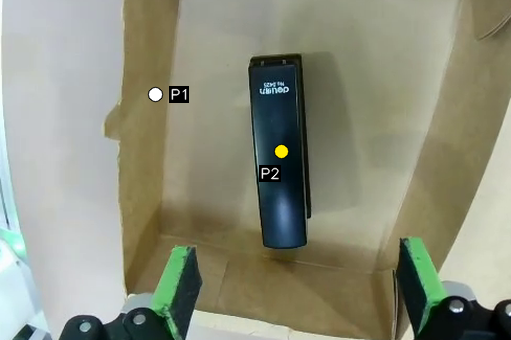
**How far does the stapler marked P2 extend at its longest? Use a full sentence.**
End to end, the stapler marked P2 spans about 11.9 cm.

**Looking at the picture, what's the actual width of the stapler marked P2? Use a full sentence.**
Side to side, the width of the stapler marked P2 is about 3.0 cm.

